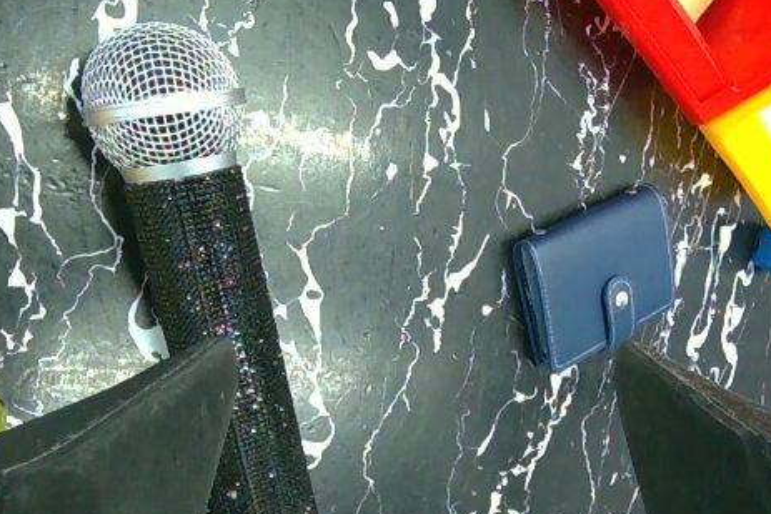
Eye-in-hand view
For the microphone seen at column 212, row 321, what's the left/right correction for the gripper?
Left 7 centimeters
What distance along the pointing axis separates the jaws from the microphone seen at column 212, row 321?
5 centimeters
